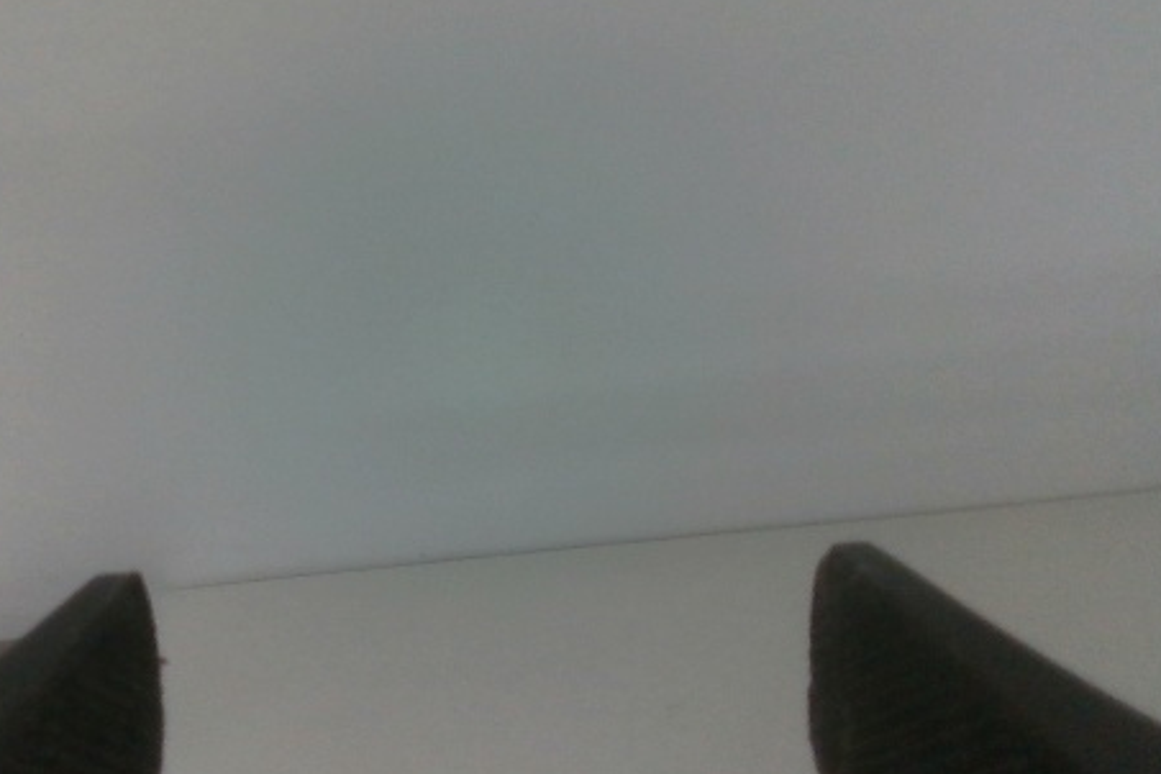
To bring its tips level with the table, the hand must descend 42.6 centimeters.
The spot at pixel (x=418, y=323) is 16.8 centimeters above the table.
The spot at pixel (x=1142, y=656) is 0.0 centimeters above the table.
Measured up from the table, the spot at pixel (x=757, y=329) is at 13.9 centimeters.
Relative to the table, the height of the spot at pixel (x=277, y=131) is 28.4 centimeters.
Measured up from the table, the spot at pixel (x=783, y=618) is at 0.0 centimeters.
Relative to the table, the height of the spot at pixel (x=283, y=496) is 6.3 centimeters.
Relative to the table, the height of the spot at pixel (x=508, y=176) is 24.5 centimeters.
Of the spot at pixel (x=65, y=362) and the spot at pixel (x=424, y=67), the spot at pixel (x=424, y=67) is higher.
